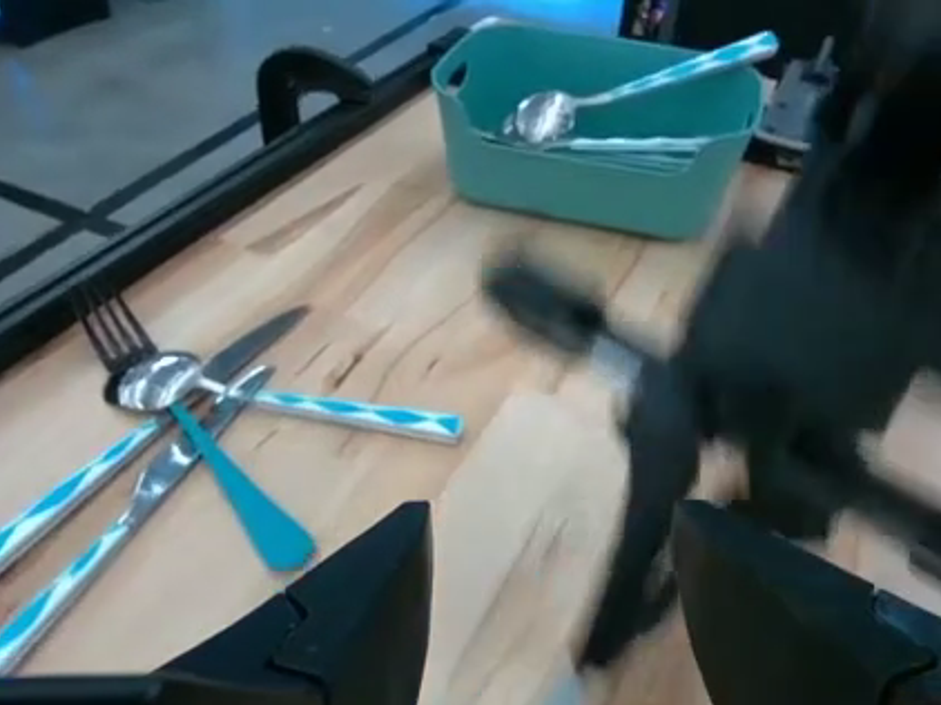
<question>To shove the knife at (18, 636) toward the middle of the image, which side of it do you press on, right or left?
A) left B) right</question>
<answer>A) left</answer>
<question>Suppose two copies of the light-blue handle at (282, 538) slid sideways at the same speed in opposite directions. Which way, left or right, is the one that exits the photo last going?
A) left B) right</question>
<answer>B) right</answer>
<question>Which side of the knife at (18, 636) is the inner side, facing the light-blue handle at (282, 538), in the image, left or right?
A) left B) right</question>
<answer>B) right</answer>
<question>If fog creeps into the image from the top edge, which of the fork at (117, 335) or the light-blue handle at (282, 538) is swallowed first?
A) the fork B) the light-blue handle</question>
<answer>A) the fork</answer>
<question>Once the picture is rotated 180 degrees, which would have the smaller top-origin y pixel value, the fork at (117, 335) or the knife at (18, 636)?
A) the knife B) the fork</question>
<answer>A) the knife</answer>
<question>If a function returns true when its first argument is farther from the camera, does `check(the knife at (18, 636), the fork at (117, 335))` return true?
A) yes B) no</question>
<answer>B) no</answer>
